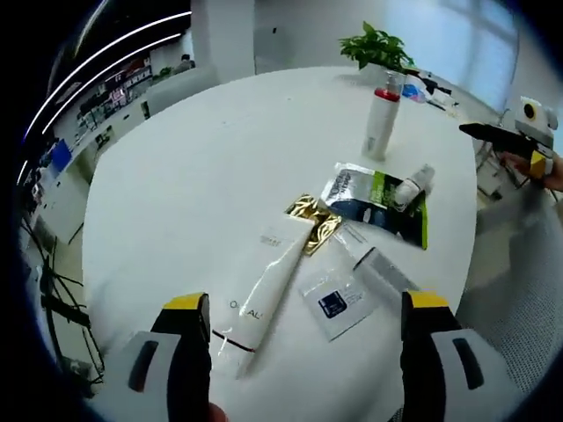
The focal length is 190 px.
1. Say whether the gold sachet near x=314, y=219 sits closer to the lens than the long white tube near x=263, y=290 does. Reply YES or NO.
NO
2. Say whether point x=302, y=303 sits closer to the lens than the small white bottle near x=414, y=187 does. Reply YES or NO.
YES
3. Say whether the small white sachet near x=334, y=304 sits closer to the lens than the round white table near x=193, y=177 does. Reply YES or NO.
YES
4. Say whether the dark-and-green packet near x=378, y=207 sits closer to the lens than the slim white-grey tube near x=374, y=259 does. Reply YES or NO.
NO
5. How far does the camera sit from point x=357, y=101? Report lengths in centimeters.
Approximately 52.1 centimeters.
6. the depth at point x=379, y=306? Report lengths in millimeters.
Point x=379, y=306 sits about 164 millimeters away.
